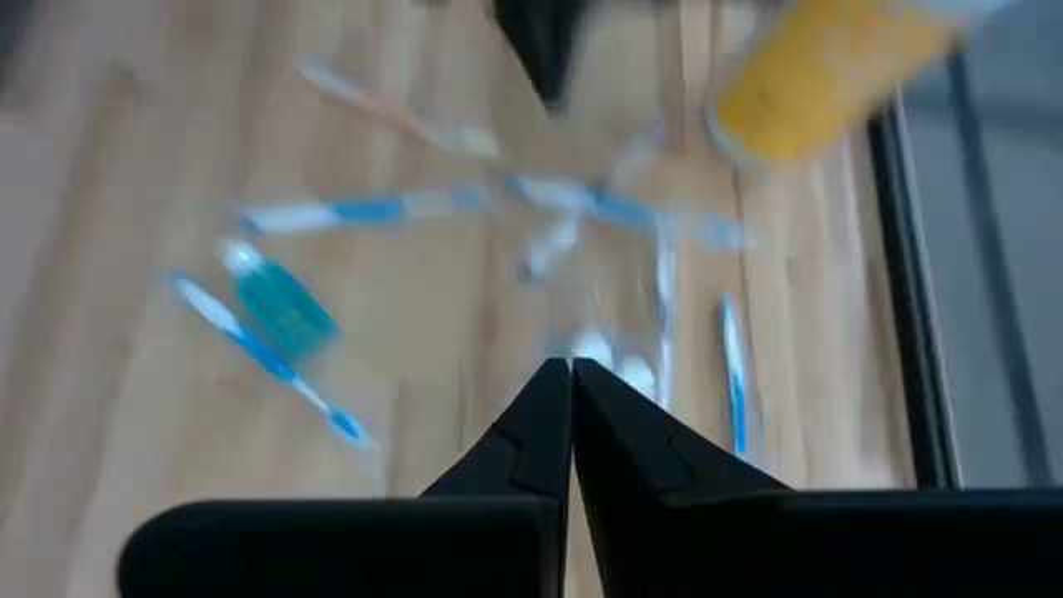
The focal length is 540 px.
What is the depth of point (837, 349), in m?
0.438
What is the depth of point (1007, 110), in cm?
171.8
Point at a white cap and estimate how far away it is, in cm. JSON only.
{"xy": [241, 259], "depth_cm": 38.6}
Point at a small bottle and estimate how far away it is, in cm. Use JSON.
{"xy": [283, 306], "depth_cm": 38.2}
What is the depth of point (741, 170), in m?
0.472
